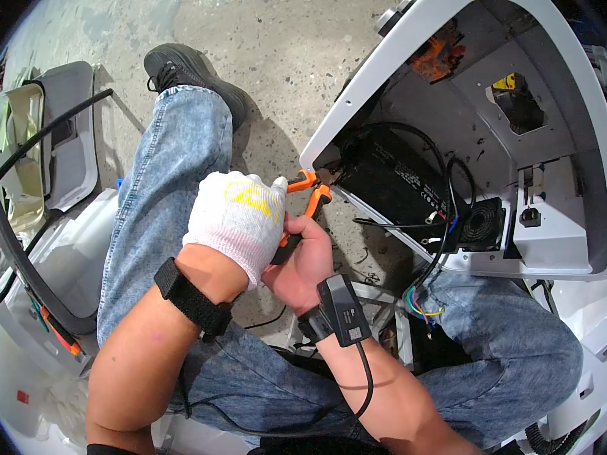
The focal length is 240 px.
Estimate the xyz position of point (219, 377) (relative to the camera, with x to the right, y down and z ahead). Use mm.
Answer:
(-98, 170, 216)

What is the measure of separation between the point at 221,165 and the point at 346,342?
12.01 inches

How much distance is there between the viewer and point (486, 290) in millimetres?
300

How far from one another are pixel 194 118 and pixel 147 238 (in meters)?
0.191

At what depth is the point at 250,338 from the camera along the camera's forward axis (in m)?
0.301

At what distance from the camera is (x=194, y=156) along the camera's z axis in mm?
287

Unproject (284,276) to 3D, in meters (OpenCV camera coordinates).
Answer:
(-0.021, 0.054, 0.255)

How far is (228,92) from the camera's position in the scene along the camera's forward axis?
0.373 metres

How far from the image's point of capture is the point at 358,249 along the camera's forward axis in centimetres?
56.7

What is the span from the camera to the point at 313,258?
0.831 feet

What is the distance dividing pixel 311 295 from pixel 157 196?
8.82 inches

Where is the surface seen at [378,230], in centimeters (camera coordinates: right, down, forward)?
(17.3, 0.6, 52.7)

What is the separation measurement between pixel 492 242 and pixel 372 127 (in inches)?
11.30

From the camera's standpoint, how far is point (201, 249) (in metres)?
0.157

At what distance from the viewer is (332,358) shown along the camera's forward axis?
231mm

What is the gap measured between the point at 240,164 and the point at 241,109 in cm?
13.5

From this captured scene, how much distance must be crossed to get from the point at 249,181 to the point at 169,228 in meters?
0.130

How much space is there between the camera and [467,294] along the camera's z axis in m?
0.322
